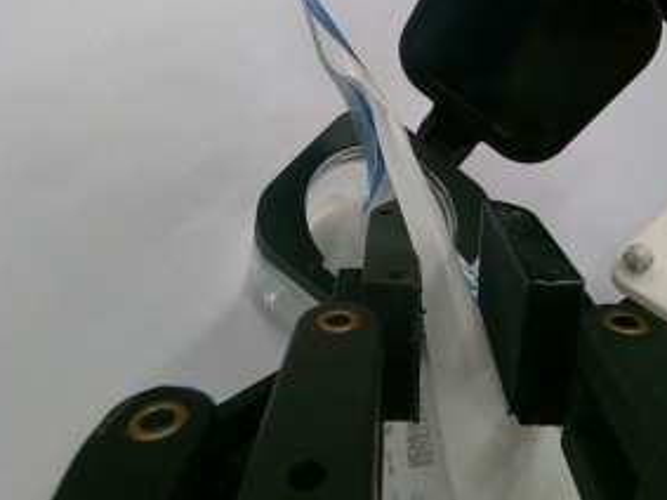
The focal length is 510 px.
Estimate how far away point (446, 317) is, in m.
0.10
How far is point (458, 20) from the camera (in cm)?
17.7
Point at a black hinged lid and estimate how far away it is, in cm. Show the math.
Location: (531, 34)
Edge pixels: (401, 57), (649, 57)
Size in the image = 649 - 401 = 248 px
Physical size: about 8.5 cm
Depth = focal length * physical size / size in the image = 510 * 8.5 / 248 = 17.5 cm
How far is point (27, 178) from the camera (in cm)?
22.9
